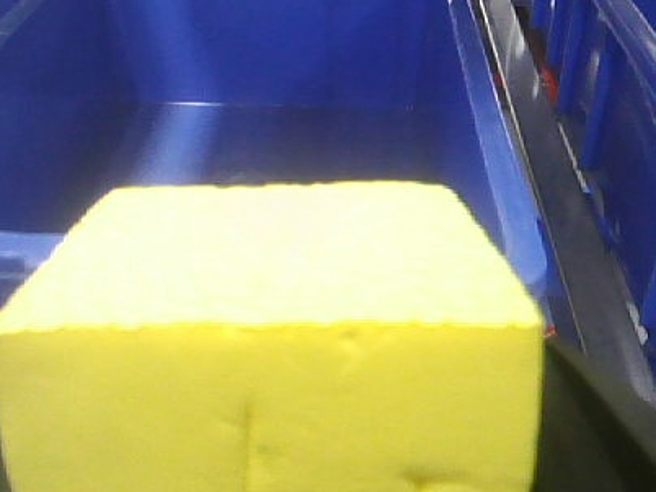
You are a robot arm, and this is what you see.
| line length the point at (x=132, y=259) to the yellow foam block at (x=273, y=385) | 2.2cm |
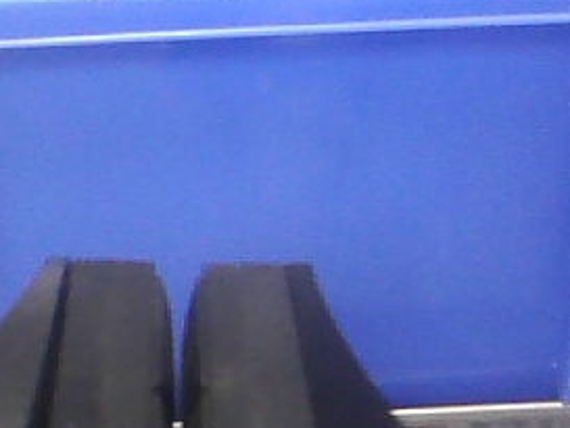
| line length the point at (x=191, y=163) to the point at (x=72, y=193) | 3.6cm |
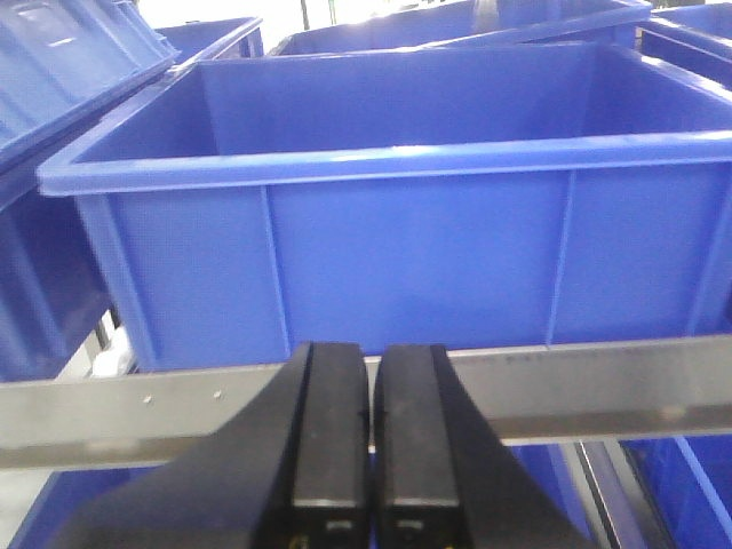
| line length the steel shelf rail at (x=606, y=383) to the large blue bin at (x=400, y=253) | 18.7cm |
